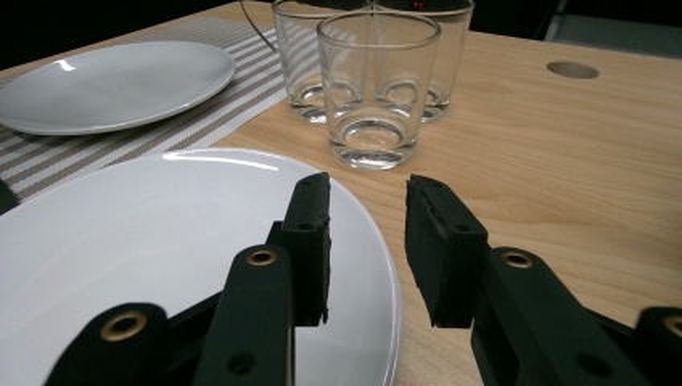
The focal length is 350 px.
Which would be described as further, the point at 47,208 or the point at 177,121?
the point at 177,121

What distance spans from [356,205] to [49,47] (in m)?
1.165

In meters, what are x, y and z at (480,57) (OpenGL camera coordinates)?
(0.160, 0.155, -0.397)

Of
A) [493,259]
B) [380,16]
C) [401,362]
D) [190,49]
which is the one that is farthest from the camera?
[190,49]

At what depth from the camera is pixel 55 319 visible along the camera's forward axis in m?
0.153

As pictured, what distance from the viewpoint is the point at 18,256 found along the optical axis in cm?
16.7

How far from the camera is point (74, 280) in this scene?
167 millimetres

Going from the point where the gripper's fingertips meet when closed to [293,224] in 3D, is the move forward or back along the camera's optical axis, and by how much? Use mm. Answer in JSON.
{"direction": "back", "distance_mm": 36}

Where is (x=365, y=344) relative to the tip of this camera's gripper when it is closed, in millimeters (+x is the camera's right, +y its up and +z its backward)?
(1, -50, -17)

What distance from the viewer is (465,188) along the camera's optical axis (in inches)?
8.74

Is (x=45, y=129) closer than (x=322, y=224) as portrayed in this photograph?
No

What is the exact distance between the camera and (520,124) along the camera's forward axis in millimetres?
282

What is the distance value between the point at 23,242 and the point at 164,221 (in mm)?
64

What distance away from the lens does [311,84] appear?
26.6 centimetres

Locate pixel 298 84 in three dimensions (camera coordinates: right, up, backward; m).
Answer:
(-0.032, 0.084, -0.271)

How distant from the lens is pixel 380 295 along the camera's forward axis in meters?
0.140

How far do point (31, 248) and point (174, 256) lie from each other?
68 millimetres

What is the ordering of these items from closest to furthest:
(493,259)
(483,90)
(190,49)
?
(493,259)
(483,90)
(190,49)

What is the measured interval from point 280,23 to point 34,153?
209mm

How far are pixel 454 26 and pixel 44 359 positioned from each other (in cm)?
28.7

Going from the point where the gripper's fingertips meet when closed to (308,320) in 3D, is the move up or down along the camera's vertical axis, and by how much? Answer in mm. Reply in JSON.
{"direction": "down", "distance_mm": 22}

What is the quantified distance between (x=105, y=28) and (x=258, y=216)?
1061 mm

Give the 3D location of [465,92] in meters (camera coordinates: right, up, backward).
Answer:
(0.118, 0.095, -0.328)

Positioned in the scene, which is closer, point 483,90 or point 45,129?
point 45,129

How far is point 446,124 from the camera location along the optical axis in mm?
284

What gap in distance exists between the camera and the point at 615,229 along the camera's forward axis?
19.4 centimetres

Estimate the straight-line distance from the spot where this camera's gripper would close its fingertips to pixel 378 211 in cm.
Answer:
9.6
